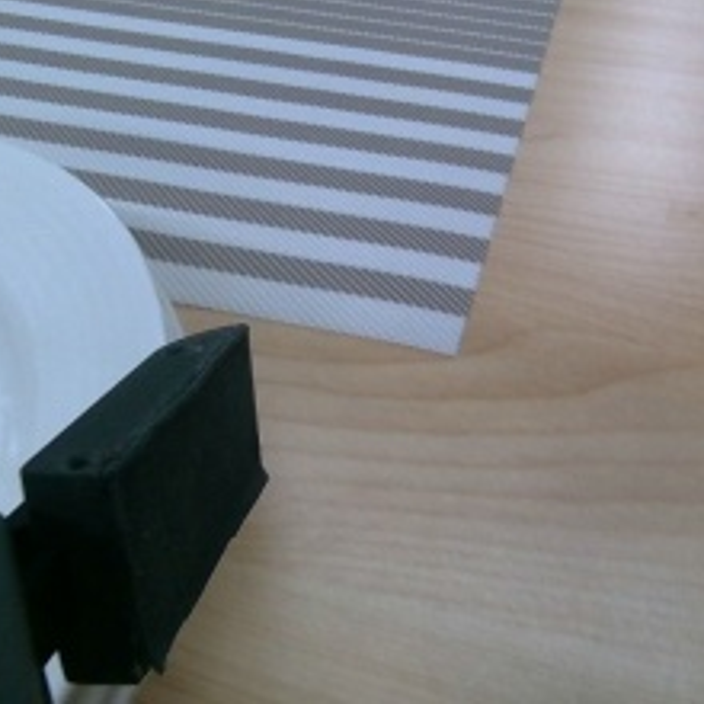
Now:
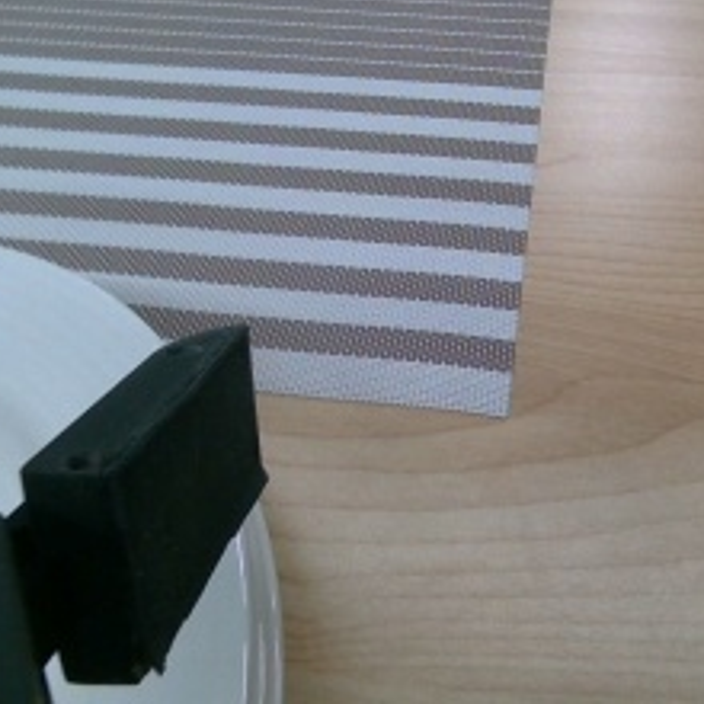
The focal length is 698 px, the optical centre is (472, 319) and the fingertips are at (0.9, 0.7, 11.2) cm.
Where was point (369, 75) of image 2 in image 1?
[368, 46]
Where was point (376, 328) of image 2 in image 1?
[343, 265]
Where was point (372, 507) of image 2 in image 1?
[314, 422]
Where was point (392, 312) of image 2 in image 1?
[361, 253]
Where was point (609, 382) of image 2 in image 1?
[558, 335]
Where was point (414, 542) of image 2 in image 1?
[348, 456]
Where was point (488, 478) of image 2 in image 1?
[428, 407]
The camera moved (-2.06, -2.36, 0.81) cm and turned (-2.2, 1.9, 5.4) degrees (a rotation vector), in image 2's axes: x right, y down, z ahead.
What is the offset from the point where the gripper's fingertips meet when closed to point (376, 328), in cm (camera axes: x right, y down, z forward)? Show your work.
Same point in image 1: (343, 265)
Lens distortion: small
Without the rotation = (343, 265) rotated by (2.2, -1.9, -5.4) degrees = (313, 251)
Disparity in y = 251 - 328 = -77 px
Pixels from centre = 251 - 319 = -68 px
Depth = (focal length × move down - pixels from centre × move ahead) / disparity = (698 × (-2.36) - (-68) × 0.81) / (-77) = (-1647.28 - (-55.08)) / (-77) = -1592.2 / (-77) = 20.7 cm
Right of the camera = (x - centre x) × depth / focal length = (376 - 472) × 20.7 / 698 = -2.8 cm
Down from the camera = (y - centre y) × depth / focal length = (328 - 319) × 20.7 / 698 = 0.3 cm
Offset = (right, down, depth) - fingertips = (-2.8, 0.3, 20.7) - (0.9, 0.7, 11.2) = (-3.7, -0.4, 9.5) cm
Is that point where the fingertips would close? no
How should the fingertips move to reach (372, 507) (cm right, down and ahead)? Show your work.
Same point in image 1: (314, 422)
Lens distortion: small
Without the rotation = (314, 422) rotated by (2.2, -1.9, -5.4) degrees = (300, 411)
Disparity in y = 411 - 507 = -96 px
Pixels from centre = 411 - 319 = 92 px
Depth = (focal length × move down - pixels from centre × move ahead) / disparity = (698 × (-2.36) - 92 × 0.81) / (-96) = (-1647.28 - 74.52) / (-96) = -1721.8 / (-96) = 17.9 cm
Right of the camera = (x - centre x) × depth / focal length = (372 - 472) × 17.9 / 698 = -2.6 cm
Down from the camera = (y - centre y) × depth / focal length = (507 - 319) × 17.9 / 698 = 4.8 cm
Offset = (right, down, depth) - fingertips = (-2.6, 4.8, 17.9) - (0.9, 0.7, 11.2) = (-3.5, 4.1, 6.7) cm
Is that point where the fingertips would close? no
